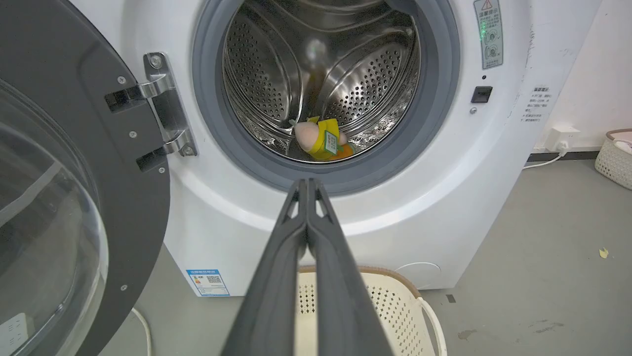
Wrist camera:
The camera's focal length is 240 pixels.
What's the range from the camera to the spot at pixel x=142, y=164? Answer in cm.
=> ~28.8 centimetres.
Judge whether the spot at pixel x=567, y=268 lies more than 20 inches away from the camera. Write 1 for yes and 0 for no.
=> 1
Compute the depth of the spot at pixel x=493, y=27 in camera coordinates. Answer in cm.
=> ~26.6 centimetres.
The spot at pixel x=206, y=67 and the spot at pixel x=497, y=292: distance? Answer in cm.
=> ~77.4 centimetres.
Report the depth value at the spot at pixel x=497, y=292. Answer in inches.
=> ~22.4 inches.
